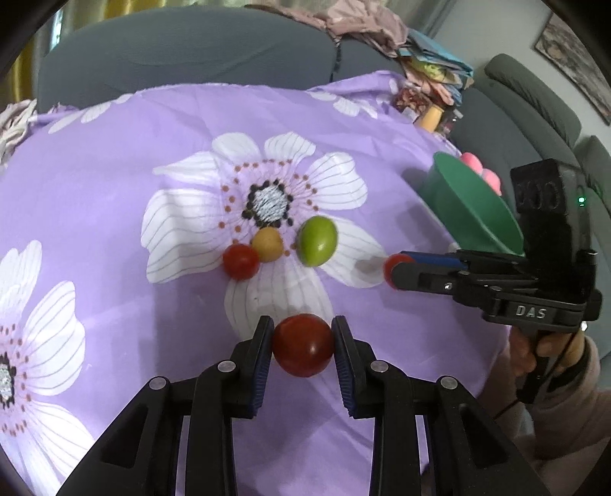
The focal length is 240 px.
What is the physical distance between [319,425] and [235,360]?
0.081 metres

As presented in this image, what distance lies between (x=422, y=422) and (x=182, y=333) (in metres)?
0.157

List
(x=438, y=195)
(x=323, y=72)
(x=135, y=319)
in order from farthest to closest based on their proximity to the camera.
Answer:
(x=323, y=72)
(x=438, y=195)
(x=135, y=319)

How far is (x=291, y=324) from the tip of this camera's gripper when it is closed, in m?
0.023

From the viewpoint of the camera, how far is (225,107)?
0.971 feet

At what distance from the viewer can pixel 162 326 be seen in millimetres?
115

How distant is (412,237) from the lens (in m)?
0.238

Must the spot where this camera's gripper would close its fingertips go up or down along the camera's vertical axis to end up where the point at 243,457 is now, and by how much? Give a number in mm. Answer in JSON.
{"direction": "down", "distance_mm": 68}

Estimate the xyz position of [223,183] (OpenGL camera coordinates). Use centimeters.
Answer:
(-6.9, 6.6, -18.5)

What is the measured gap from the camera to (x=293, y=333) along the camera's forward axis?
0.343 feet

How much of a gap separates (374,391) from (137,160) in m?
0.284

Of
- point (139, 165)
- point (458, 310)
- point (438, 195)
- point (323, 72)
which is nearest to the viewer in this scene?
point (139, 165)

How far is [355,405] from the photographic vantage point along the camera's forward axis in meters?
0.066

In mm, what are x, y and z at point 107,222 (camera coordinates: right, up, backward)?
(-168, 33, -146)

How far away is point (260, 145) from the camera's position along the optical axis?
0.236 m

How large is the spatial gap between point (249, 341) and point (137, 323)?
0.079 m

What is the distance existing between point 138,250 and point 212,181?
0.084 m

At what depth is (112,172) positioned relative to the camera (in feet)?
0.561

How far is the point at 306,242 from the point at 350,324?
0.246 ft

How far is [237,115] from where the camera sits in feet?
0.944

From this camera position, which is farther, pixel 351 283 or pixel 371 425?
pixel 351 283

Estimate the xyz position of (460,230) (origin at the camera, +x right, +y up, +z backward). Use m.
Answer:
(0.188, 0.038, -0.236)

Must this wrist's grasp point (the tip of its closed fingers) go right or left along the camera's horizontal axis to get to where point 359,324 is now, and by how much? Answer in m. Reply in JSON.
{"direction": "right", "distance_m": 0.046}

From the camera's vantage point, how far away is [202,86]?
1.105 feet

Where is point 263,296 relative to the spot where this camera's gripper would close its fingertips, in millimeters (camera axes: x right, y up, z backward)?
(-30, 9, -41)

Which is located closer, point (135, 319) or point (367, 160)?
point (135, 319)
